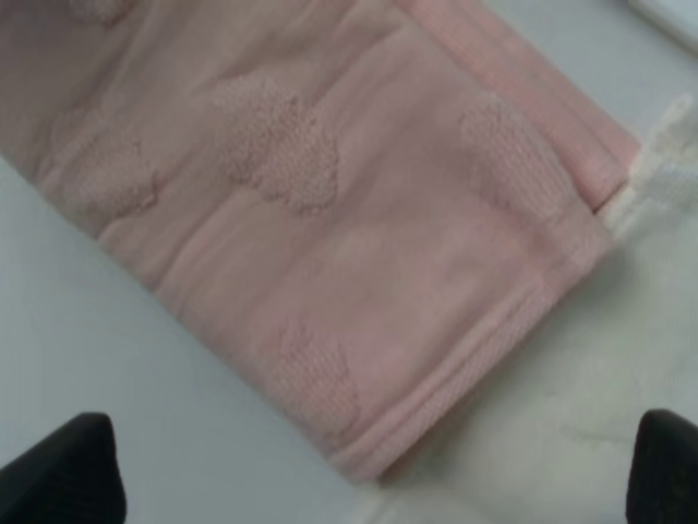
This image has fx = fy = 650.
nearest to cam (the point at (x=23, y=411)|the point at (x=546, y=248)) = point at (x=546, y=248)
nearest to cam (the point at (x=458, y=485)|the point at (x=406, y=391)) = point at (x=406, y=391)
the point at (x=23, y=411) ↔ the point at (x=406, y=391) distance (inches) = 5.3
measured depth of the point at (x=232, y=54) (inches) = 6.7
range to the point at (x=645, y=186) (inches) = 7.5
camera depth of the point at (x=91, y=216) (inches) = 7.0
